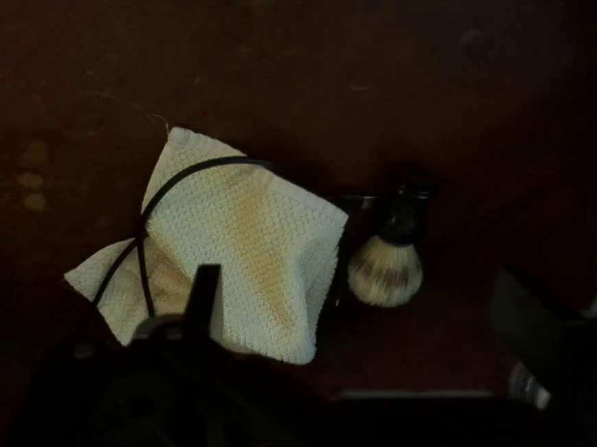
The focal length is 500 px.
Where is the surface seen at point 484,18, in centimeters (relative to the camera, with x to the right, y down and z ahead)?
(11.1, -12.3, 30.8)

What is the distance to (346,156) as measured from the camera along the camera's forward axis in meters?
0.355

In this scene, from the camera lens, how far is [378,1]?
29.2 cm

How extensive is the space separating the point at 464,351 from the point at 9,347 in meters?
0.376

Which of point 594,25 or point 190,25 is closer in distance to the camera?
point 190,25

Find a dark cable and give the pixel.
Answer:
(227, 160)

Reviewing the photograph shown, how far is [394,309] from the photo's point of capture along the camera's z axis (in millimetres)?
399

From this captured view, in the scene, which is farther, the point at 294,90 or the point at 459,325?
the point at 459,325

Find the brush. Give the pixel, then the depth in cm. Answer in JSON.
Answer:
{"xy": [388, 264], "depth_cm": 37.2}

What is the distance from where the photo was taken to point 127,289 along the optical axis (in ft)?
1.323

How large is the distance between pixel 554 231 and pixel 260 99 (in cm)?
22.2

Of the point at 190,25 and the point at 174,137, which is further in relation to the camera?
the point at 174,137

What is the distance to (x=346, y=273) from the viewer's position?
41.2 cm

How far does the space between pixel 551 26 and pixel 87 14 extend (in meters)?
0.275

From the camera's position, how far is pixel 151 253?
375mm

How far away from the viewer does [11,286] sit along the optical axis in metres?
0.391

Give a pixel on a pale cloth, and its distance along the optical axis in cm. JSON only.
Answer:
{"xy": [250, 264], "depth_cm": 34.4}

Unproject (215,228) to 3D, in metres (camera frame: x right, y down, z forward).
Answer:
(-0.057, 0.003, 0.340)

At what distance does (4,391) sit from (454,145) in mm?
411

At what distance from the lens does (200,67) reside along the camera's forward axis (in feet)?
0.982
